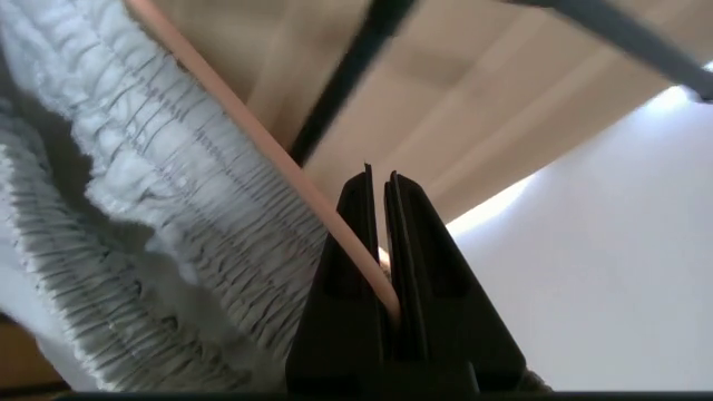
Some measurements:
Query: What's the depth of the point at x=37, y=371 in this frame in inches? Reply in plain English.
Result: Estimated at 30.8 inches.
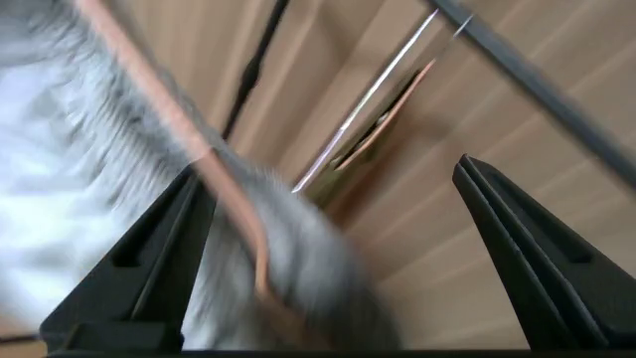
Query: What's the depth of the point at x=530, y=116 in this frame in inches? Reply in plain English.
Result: Estimated at 21.7 inches.
